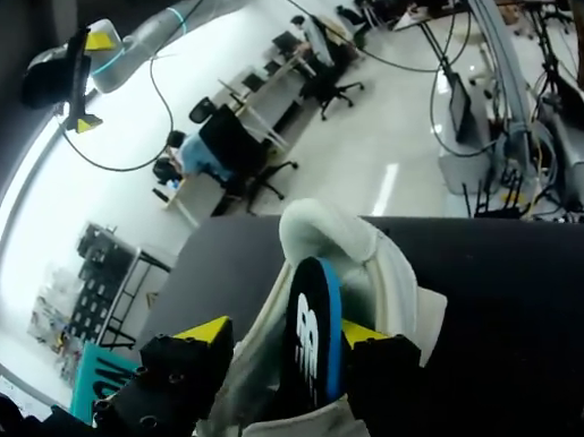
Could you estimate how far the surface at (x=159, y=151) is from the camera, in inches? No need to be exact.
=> The camera is 99 in from the surface at (x=159, y=151).
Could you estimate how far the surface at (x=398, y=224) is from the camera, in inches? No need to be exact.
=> The camera is 8 in from the surface at (x=398, y=224).
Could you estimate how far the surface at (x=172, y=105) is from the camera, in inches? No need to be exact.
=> The camera is 101 in from the surface at (x=172, y=105).
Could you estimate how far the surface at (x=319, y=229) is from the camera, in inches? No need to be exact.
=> The camera is 5 in from the surface at (x=319, y=229).
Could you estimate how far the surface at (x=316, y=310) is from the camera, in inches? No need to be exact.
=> The camera is 4 in from the surface at (x=316, y=310).
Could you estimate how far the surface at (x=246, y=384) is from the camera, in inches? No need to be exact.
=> The camera is 5 in from the surface at (x=246, y=384).
